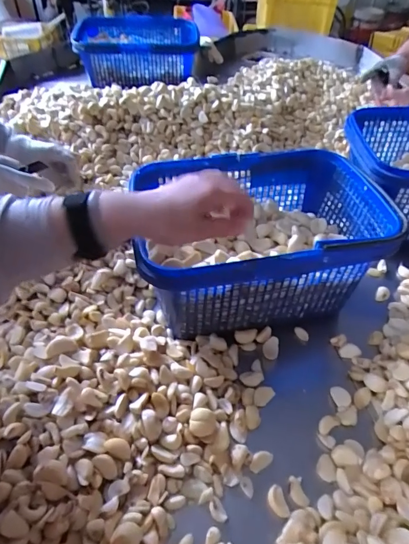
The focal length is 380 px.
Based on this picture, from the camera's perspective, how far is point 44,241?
0.360 metres

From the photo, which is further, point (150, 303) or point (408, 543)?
point (150, 303)

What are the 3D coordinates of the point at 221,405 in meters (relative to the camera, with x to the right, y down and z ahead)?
(0.020, 0.163, 0.466)

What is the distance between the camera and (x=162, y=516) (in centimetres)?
38.8

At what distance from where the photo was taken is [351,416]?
464 millimetres

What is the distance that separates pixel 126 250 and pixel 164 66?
63.1 centimetres

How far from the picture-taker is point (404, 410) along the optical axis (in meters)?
0.448

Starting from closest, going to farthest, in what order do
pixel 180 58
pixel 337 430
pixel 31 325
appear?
pixel 337 430 < pixel 31 325 < pixel 180 58

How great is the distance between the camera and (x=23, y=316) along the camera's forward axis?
1.800 feet

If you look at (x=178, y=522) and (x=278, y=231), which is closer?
(x=178, y=522)

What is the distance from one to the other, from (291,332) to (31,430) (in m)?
0.358

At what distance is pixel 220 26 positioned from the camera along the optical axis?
6.928 feet

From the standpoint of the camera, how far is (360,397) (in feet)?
1.596

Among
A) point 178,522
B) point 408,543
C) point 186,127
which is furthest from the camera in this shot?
point 186,127

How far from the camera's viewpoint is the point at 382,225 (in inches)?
19.95

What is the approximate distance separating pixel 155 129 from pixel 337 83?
0.641 metres

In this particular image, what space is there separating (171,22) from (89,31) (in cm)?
24.0

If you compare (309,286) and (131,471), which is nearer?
(131,471)

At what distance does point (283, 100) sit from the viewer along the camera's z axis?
96.5cm

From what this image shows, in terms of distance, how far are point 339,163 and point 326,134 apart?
0.429 meters

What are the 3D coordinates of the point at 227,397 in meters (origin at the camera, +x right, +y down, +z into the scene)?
(0.028, 0.155, 0.473)

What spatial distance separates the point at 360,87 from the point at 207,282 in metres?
0.950

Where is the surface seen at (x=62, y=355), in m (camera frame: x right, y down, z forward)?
(-0.178, 0.104, 0.478)
